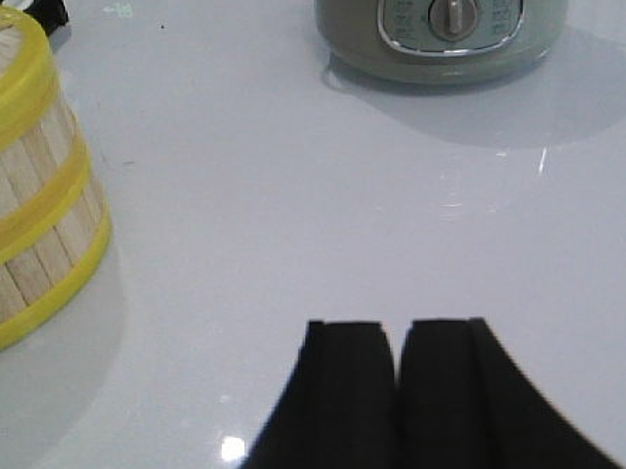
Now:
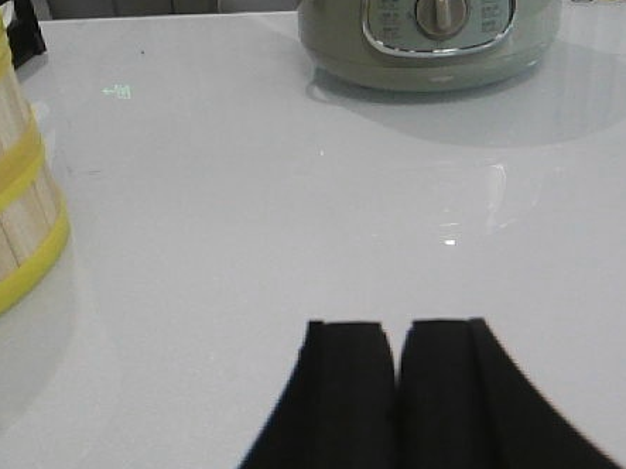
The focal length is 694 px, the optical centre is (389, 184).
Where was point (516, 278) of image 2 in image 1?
[514, 288]
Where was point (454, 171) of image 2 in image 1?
[461, 173]
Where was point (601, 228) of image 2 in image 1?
[593, 237]
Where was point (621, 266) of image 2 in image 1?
[608, 277]
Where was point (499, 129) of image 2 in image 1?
[504, 126]
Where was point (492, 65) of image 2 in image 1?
[500, 63]
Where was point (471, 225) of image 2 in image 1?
[475, 231]
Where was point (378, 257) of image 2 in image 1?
[391, 262]
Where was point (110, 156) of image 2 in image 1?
[142, 146]
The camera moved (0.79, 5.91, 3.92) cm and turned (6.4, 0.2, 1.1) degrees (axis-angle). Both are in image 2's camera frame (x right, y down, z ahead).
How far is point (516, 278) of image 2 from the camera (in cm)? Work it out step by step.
Match in image 1: (514, 288)
Lens distortion: small
With the camera's turn undone = (514, 288) rotated by (-6.4, -0.2, -1.1) degrees = (517, 366)
Disparity in y = 366 - 278 = 88 px
Pixels from centre = 366 - 184 = 182 px
Depth = (focal length × move down - pixels from centre × move ahead) / disparity = (694 × 5.91 - 182 × 3.92) / 88 = (4101.54 - 713.44) / 88 = 3388.1 / 88 = 38.5 cm
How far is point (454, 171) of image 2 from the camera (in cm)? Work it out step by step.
Match in image 1: (461, 173)
Lens distortion: small
With the camera's turn undone = (461, 173) rotated by (-6.4, -0.2, -1.1) degrees = (459, 249)
Disparity in y = 249 - 171 = 78 px
Pixels from centre = 249 - 184 = 65 px
Depth = (focal length × move down - pixels from centre × move ahead) / disparity = (694 × 5.91 - 65 × 3.92) / 78 = (4101.54 - 254.8) / 78 = 3846.74 / 78 = 49.3 cm
